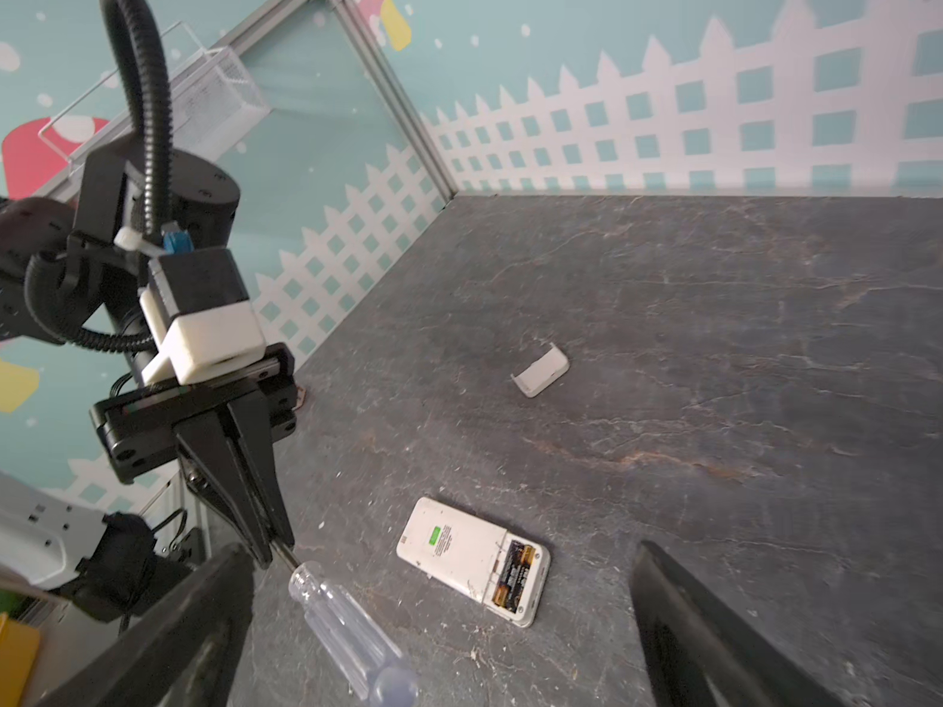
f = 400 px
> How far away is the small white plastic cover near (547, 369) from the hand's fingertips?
0.351 m
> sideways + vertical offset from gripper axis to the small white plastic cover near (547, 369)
0.117 m right / 0.128 m down
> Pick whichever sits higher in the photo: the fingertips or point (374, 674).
the fingertips
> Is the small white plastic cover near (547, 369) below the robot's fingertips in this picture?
no
